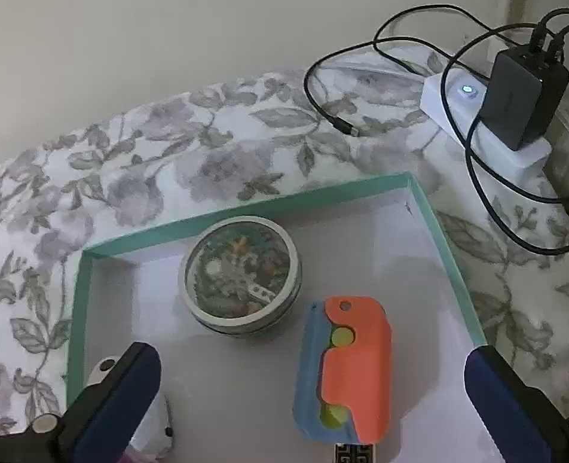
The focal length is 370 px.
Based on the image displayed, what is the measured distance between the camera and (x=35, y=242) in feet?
0.955

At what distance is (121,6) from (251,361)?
36.8cm

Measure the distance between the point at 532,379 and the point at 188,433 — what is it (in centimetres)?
20.0

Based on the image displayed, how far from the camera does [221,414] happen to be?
186mm

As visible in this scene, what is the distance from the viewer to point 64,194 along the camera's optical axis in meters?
0.317

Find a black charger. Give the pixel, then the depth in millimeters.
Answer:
(528, 97), 183 millimeters

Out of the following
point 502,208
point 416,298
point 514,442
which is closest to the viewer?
point 514,442

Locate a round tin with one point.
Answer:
(239, 274)

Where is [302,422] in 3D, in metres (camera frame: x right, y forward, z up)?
(0.007, 0.147, -0.084)

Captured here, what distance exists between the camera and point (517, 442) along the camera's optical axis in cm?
6.4

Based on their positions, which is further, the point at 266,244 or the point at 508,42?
the point at 508,42

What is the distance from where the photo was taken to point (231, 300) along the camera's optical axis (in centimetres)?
19.3

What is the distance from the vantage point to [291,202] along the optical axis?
0.230m

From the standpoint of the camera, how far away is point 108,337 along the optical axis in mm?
224

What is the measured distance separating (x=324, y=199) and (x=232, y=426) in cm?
14.7

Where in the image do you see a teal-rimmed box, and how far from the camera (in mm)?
[245,209], 227 mm

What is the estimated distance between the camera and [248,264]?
0.203m

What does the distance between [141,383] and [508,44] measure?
18.74 inches

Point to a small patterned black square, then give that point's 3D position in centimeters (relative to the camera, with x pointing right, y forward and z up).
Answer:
(354, 462), at (3.2, 14.8, -10.9)

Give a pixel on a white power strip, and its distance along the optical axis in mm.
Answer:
(482,128), 238 mm

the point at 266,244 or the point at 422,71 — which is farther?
the point at 422,71

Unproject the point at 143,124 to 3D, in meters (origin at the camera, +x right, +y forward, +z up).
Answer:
(-0.148, 0.354, 0.111)
